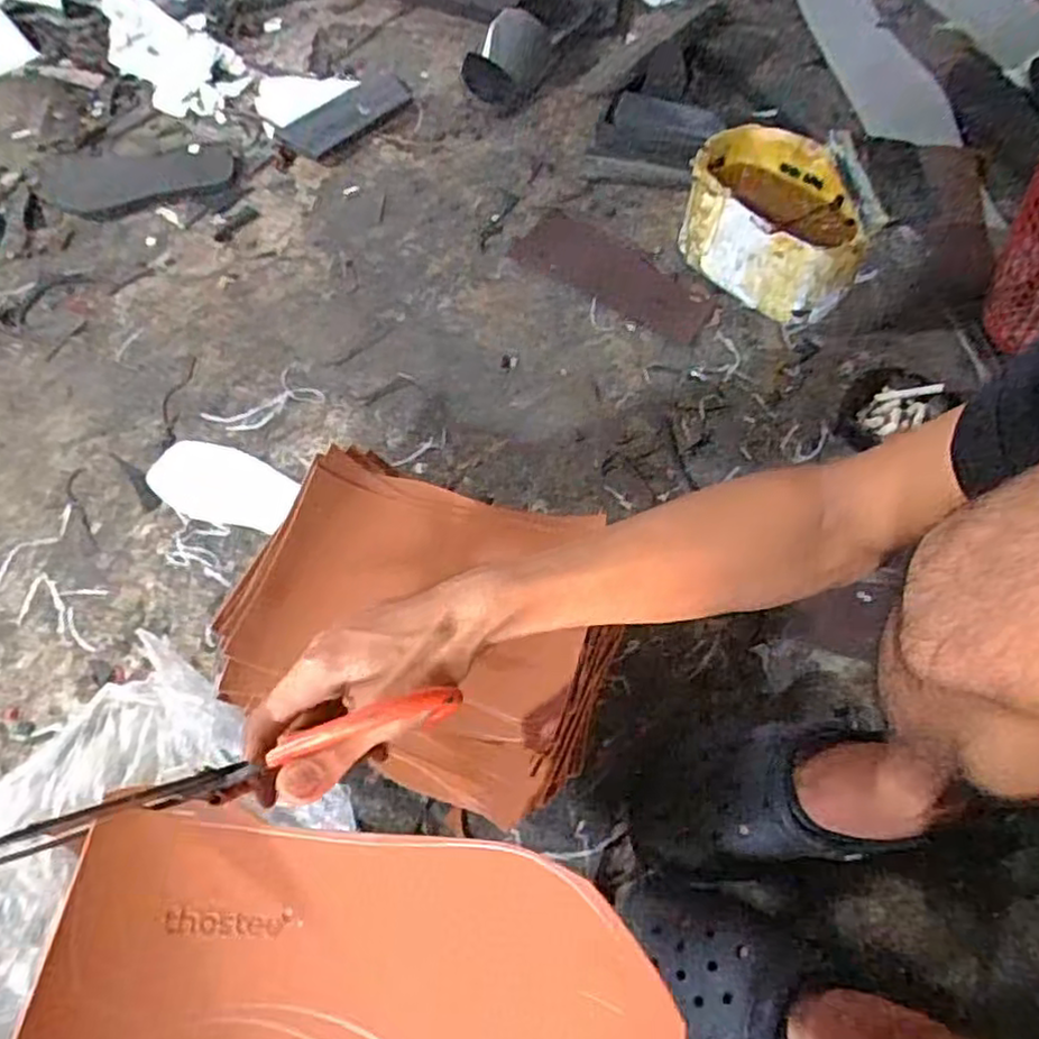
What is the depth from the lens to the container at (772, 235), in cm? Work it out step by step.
Edge pixels: (773, 127), (774, 322)
Real size across the line of sight ≈ 21.5 cm
Apparent size = √((774 - 773)² + (322 - 127)²) = 195 px
Focal length ≈ 750 px
Depth = focal length × real size / apparent size = 750 × 21.5 / 195 = 82.7 cm
